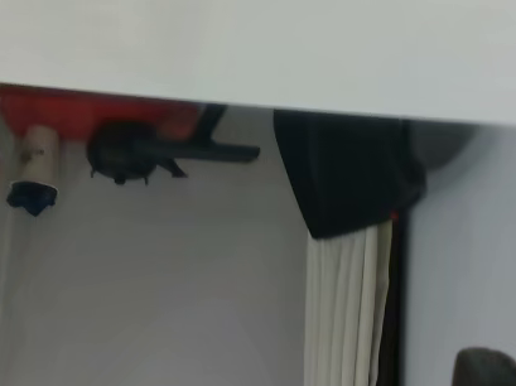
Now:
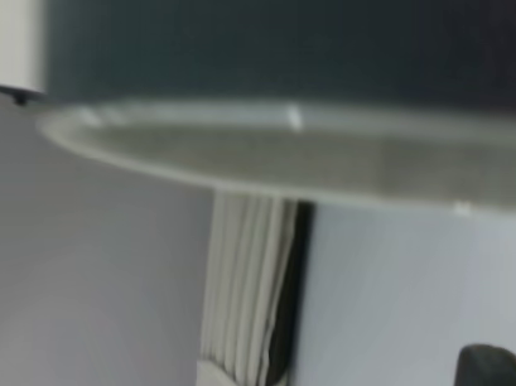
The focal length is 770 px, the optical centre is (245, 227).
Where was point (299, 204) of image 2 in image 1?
[394, 253]
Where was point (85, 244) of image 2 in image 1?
[183, 315]
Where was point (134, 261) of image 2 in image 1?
[231, 330]
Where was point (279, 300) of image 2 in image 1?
[381, 351]
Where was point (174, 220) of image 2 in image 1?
[269, 287]
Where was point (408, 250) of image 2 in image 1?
[513, 259]
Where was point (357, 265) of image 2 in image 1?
[461, 293]
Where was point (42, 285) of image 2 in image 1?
[143, 358]
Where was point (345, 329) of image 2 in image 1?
[453, 363]
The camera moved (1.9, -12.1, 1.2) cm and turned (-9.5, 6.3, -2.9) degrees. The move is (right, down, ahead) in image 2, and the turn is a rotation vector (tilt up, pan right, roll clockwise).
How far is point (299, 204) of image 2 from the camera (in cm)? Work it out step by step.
Match in image 1: (394, 253)
Lens distortion: small
Without the rotation = (394, 253) rotated by (9.5, -6.3, 2.9) degrees = (310, 131)
Parallax in y = 131 - 204 = -73 px
Pixels from centre = 131 - 227 = -96 px
Depth = (focal length × move down - pixels from centre × move ahead) / parallax = (770 × (-12.1) - (-96) × 1.2) / (-73) = (-9317 - (-115.2)) / (-73) = -9201.8 / (-73) = 126.1 cm
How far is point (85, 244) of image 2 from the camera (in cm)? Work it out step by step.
Match in image 1: (183, 315)
Lens distortion: small
Without the rotation = (183, 315) rotated by (9.5, -6.3, 2.9) degrees = (96, 182)
Parallax in y = 182 - 244 = -62 px
Pixels from centre = 182 - 227 = -45 px
Depth = (focal length × move down - pixels from centre × move ahead) / parallax = (770 × (-12.1) - (-45) × 1.2) / (-62) = (-9317 - (-54)) / (-62) = -9263 / (-62) = 149.4 cm
